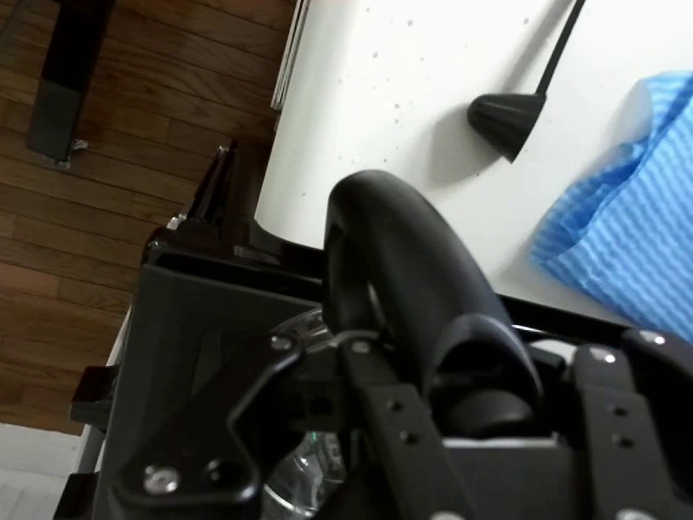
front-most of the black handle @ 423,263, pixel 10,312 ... the black handle @ 423,263
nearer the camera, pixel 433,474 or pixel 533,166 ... pixel 433,474
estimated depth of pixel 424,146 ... 269 mm
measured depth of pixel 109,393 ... 338 mm
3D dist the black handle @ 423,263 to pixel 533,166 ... 171 mm
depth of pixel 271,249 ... 291 mm
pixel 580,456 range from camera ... 84 mm
